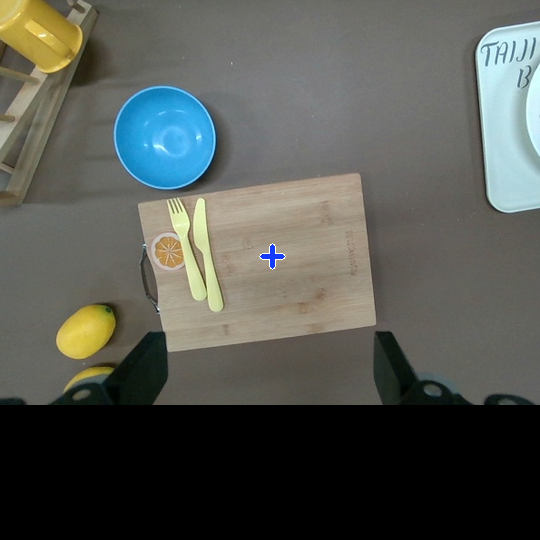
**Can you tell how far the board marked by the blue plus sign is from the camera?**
~20.7 inches.

